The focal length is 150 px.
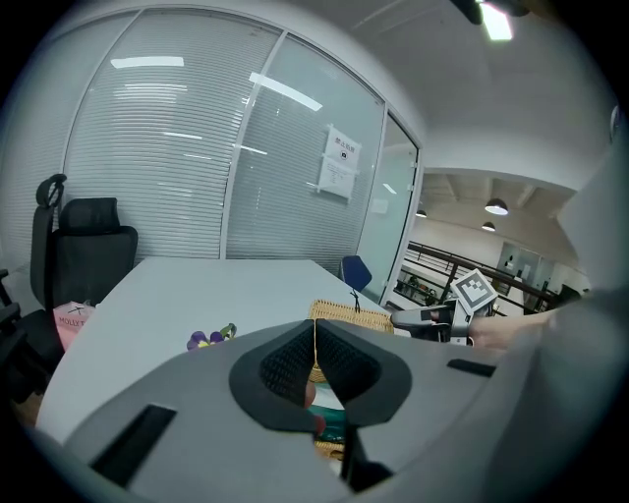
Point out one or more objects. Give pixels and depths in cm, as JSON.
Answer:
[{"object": "box", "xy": [349, 315], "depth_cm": 28.0}]

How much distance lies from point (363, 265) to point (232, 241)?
0.999m

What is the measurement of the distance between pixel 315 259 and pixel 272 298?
641 millimetres

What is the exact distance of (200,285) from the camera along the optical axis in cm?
46.6

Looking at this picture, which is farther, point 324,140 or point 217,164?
point 324,140

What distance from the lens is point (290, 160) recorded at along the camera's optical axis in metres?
0.809

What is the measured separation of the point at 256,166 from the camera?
0.722 meters

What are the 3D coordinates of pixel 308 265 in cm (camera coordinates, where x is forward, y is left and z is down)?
(93.0, 3.2, 10.7)

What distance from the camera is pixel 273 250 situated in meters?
0.917

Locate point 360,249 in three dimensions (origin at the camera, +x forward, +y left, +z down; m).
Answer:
(1.368, -0.445, 0.001)

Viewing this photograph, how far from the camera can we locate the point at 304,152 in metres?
0.836

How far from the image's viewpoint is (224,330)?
7.23 inches

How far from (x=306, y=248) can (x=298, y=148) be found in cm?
65.5

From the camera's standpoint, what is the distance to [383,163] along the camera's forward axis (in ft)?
4.483

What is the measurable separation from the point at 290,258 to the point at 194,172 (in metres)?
0.753

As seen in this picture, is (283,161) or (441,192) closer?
(283,161)

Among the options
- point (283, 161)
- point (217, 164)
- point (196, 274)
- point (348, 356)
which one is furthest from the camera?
point (283, 161)

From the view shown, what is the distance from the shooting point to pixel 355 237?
1.292m
